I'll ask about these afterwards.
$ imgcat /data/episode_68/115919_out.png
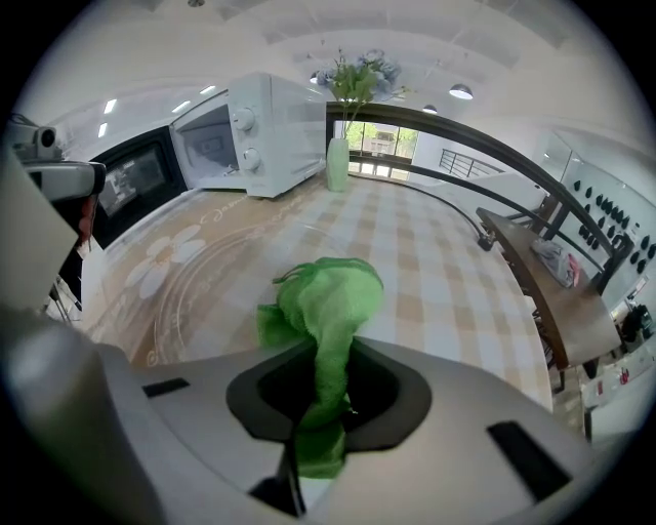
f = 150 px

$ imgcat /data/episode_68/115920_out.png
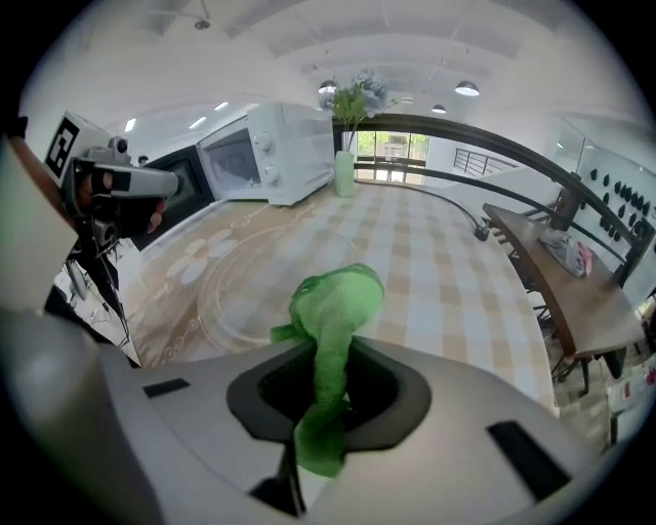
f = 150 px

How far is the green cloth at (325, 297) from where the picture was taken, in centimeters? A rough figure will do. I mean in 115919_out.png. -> About 11 centimeters
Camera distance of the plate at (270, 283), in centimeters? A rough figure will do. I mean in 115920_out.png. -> About 21 centimeters
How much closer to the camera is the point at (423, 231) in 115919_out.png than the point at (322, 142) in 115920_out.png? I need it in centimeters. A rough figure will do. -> 16 centimeters
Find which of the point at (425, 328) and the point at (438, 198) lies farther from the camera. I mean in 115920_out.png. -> The point at (438, 198)
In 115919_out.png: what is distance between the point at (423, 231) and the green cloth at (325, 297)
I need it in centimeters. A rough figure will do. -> About 25 centimeters
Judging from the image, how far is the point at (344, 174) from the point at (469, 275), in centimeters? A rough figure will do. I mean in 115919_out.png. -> About 33 centimeters
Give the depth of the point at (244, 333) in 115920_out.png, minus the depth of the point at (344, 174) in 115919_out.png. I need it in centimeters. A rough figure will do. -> -19 centimeters
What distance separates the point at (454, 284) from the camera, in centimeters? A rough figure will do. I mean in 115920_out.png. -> About 18 centimeters
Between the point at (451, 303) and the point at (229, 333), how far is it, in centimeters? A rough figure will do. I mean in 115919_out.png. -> About 24 centimeters
